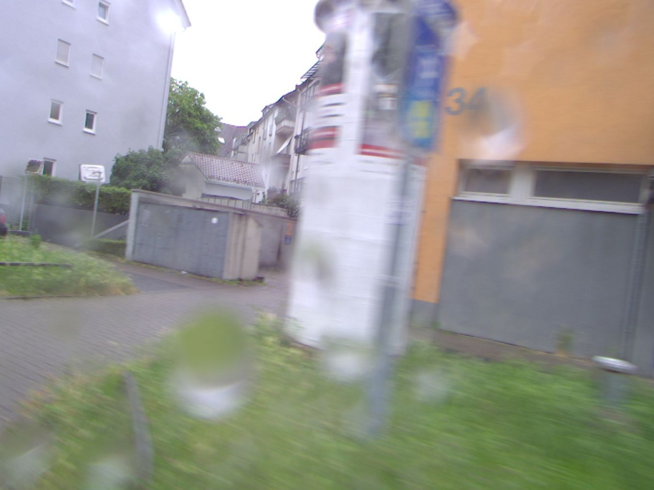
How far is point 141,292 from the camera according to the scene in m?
8.98

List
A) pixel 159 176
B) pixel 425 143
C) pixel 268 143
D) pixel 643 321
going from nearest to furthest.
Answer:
pixel 425 143 → pixel 643 321 → pixel 159 176 → pixel 268 143

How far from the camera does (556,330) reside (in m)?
8.96

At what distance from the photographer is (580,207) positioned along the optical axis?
29.1 feet

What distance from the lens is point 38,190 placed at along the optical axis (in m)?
17.0

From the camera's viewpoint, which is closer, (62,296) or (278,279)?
(62,296)

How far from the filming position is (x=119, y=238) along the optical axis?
1568 centimetres

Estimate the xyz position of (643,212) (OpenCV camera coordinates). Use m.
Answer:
(4.81, -0.48, 8.47)

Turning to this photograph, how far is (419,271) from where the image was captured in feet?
32.3

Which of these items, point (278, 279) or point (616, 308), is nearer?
point (616, 308)

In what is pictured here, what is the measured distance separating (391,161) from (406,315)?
258cm

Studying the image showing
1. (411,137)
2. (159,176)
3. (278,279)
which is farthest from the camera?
(159,176)

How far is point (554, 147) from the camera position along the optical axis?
29.7 feet

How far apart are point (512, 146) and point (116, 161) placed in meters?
20.0

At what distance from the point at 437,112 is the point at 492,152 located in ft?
21.2

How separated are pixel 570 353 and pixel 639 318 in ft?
3.68

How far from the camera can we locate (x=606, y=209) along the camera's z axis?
867cm

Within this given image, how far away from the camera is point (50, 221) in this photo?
17488 mm

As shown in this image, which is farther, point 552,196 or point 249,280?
point 249,280

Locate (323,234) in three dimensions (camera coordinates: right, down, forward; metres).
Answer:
(-0.05, -0.11, 5.60)

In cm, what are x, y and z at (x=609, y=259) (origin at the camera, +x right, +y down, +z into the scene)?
(441, 22, 866)

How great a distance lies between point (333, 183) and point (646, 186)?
5.93 m

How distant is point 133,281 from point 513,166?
7259 mm
